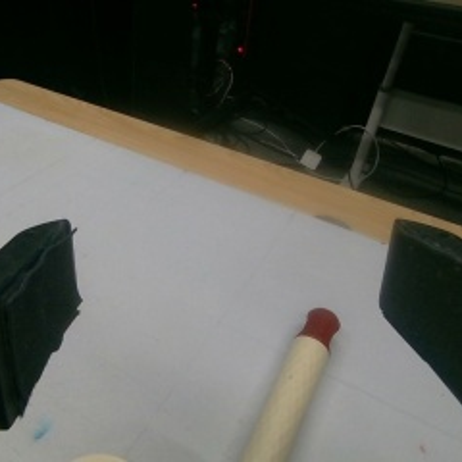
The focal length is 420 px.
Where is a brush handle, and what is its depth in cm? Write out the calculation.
Position in the image: (291, 391)
Edges: (276, 381), (310, 396)
Span in pixels = √((310 − 276)² + (396 − 381)²) = 37 px
Real span ≈ 2.0 cm
Depth = focal length × real span / span in pixels = 420 × 2.0 / 37 = 22.7 cm
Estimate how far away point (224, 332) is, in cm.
28.2
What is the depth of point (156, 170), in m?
0.43
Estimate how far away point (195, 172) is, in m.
0.46
